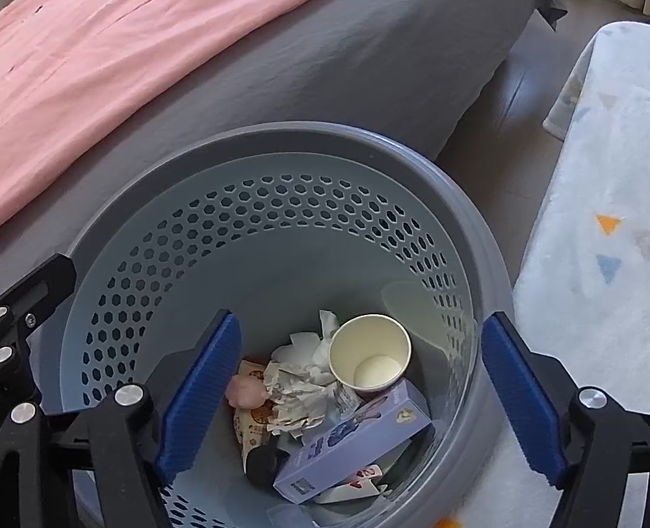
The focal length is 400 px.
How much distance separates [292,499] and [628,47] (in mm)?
538

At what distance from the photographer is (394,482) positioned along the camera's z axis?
0.319 m

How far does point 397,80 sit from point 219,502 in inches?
17.60

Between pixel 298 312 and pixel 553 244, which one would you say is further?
pixel 298 312

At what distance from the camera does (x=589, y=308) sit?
15.7 centimetres

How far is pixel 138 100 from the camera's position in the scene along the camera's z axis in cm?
27.0

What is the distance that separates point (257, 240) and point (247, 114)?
4.03 inches

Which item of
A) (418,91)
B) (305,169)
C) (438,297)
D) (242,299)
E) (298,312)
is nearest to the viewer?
(438,297)

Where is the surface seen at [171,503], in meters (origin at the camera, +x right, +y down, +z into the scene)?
(-0.093, 0.144, 0.193)

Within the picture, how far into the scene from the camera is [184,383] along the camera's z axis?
8.5cm

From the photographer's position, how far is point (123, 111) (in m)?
0.266

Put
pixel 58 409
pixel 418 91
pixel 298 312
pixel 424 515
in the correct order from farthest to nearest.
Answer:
pixel 418 91
pixel 298 312
pixel 58 409
pixel 424 515

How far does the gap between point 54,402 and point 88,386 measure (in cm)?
3.8

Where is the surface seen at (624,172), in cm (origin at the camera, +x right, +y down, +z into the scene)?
(18.4, -5.1, 19.1)

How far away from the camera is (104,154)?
10.42 inches

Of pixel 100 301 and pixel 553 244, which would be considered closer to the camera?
pixel 553 244

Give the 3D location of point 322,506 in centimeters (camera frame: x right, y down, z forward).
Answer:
(-0.8, 23.4, 33.3)

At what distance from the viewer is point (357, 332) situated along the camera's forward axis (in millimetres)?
350

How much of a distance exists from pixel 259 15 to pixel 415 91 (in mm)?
225

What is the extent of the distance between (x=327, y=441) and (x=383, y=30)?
16.14 inches

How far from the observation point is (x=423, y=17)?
404 mm

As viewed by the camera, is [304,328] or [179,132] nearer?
[179,132]

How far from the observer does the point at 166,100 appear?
285 mm
